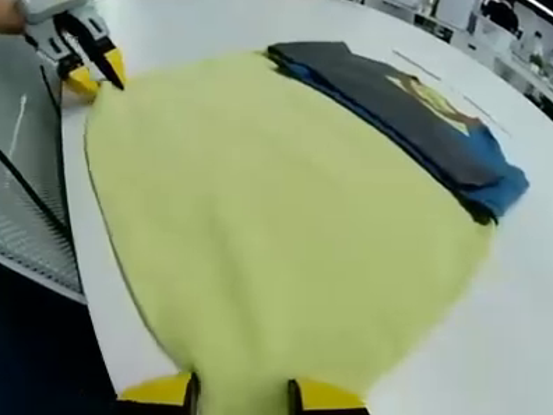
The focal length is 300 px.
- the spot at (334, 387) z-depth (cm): 9
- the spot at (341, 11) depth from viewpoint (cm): 77
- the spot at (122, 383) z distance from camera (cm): 10
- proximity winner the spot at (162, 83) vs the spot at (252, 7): spot at (162, 83)
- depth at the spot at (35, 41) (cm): 19
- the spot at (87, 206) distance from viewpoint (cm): 16
